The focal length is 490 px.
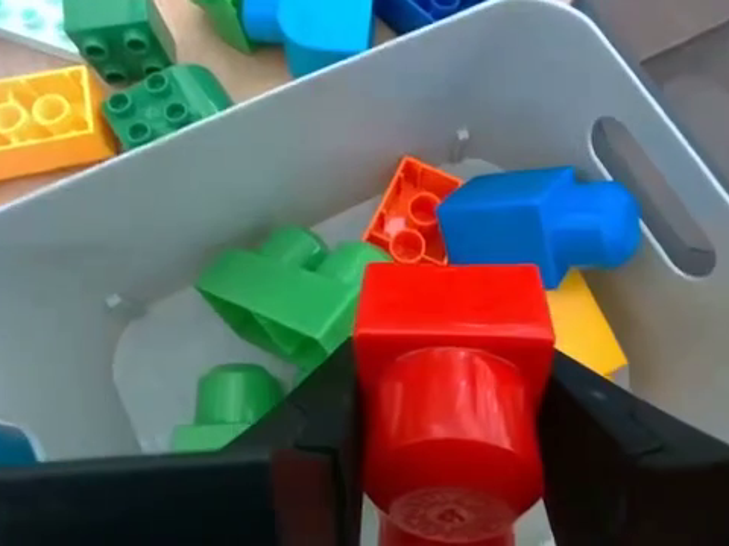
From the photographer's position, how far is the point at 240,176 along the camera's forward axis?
0.503 feet

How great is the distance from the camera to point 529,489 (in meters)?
0.07

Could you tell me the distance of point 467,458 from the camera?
0.222ft

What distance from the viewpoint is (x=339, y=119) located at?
15.1cm

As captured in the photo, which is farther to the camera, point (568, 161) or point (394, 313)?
point (568, 161)

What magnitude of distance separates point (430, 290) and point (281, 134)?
84 millimetres

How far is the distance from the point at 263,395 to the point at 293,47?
0.448ft

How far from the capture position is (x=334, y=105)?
5.69 inches

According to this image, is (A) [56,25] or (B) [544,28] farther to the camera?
(A) [56,25]

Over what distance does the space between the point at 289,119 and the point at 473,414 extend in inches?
4.04

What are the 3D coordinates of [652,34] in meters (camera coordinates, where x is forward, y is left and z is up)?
(0.229, -0.141, 0.117)

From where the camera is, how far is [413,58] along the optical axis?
14.2 centimetres

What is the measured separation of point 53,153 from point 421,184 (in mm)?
146

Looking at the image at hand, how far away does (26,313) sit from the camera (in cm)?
14.7

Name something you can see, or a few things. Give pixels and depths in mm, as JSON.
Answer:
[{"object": "red block", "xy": [450, 379], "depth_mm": 72}]

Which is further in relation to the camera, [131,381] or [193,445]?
[131,381]

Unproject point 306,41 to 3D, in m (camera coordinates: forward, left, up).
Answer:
(0.196, 0.023, 0.092)

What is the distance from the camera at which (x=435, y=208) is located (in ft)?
0.58
